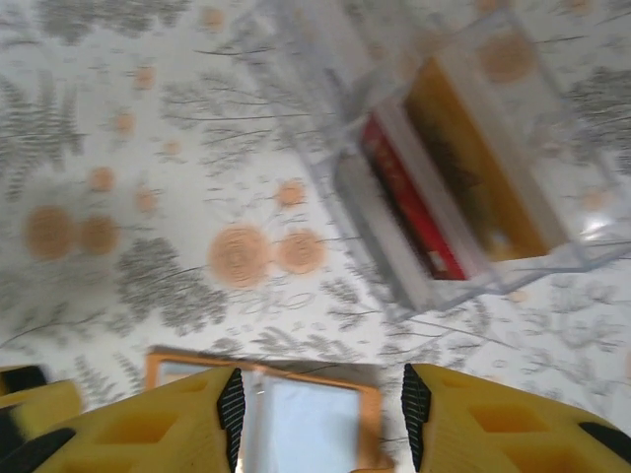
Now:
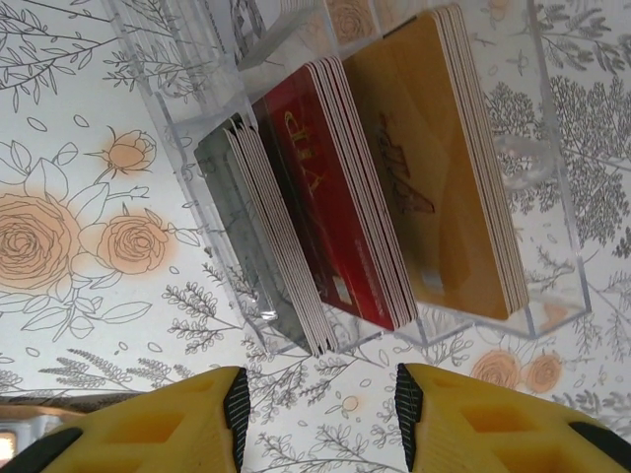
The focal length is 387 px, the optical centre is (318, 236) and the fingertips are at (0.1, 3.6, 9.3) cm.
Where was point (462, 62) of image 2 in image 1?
[467, 78]
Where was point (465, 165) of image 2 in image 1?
[482, 145]
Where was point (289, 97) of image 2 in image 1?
[374, 131]
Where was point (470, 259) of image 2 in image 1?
[512, 212]
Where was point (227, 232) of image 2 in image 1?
[361, 238]
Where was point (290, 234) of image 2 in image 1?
[393, 224]
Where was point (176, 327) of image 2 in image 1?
[331, 311]
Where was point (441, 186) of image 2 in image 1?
[477, 163]
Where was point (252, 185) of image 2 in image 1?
[363, 195]
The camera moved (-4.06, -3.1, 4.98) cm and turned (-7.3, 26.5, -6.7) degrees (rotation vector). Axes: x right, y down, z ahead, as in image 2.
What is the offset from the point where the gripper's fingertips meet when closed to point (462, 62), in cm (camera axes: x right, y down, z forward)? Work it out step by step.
In image 1: (467, 78)
Lens distortion: small
With the camera's turn undone = (467, 78) rotated by (7.3, -26.5, 6.7) degrees = (304, 39)
Shift in x = 304 - 462 = -158 px
Pixels from centre = 304 - 318 = -14 px
Depth = (focal length · move right - pixels from centre · move ahead) / shift = (387 · (-4.06) - (-14) · 4.98) / (-158) = (-1571.22 - (-69.72)) / (-158) = -1501.5 / (-158) = 9.5 cm
Right of the camera = (x - centre x) · depth / focal length = (462 - 318) · 9.5 / 387 = 3.5 cm
Down from the camera = (y - centre y) · depth / focal length = (62 - 236) · 9.5 / 387 = -4.3 cm
From the fingertips = (right, down, depth) - fingertips = (3.5, -4.3, 9.5) - (0.1, 3.6, 9.3) = (3.4, -7.9, 0.2) cm
Between the fingers? no
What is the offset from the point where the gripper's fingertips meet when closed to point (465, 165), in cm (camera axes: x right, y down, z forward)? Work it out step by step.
In image 1: (482, 145)
Lens distortion: small
With the camera's turn undone = (482, 145) rotated by (7.3, -26.5, 6.7) degrees = (308, 110)
Shift in x = 308 - 465 = -157 px
Pixels from centre = 308 - 318 = -10 px
Depth = (focal length · move right - pixels from centre · move ahead) / shift = (387 · (-4.06) - (-10) · 4.98) / (-157) = (-1571.22 - (-49.8)) / (-157) = -1521.42 / (-157) = 9.7 cm
Right of the camera = (x - centre x) · depth / focal length = (465 - 318) · 9.7 / 387 = 3.7 cm
Down from the camera = (y - centre y) · depth / focal length = (165 - 236) · 9.7 / 387 = -1.8 cm
From the fingertips = (right, down, depth) - fingertips = (3.7, -1.8, 9.7) - (0.1, 3.6, 9.3) = (3.6, -5.4, 0.4) cm
Between the fingers? no
